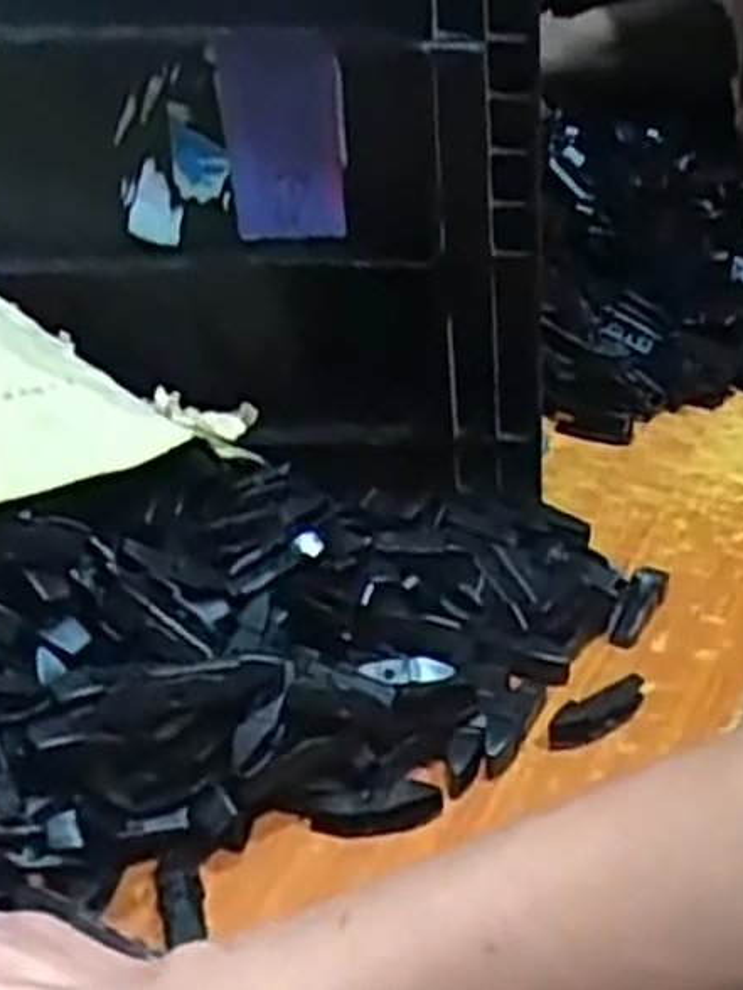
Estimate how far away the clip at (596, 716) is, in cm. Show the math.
Opposite edges: (547, 736), (644, 693)
True span ≈ 4.7 cm
Span in pixels = sqrt((644 - 547)^2 + (736 - 693)^2) = 106 px
Focal length ≈ 1270 px
Depth = focal length * true span / span in pixels = 1270 * 4.7 / 106 = 56.3 cm
